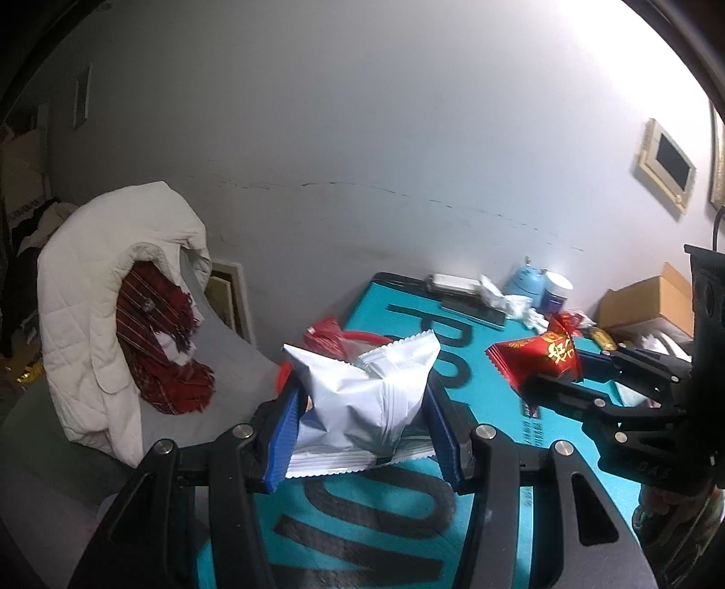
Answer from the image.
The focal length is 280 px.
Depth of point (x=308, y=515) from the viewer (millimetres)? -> 218 millimetres.
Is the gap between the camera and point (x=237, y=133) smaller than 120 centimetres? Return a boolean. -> True
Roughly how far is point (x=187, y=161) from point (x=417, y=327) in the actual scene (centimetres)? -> 84.5 centimetres.
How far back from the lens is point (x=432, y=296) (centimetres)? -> 59.1 centimetres.
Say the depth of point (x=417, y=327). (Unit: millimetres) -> 495 millimetres.
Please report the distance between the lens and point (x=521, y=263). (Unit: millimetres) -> 573 millimetres.
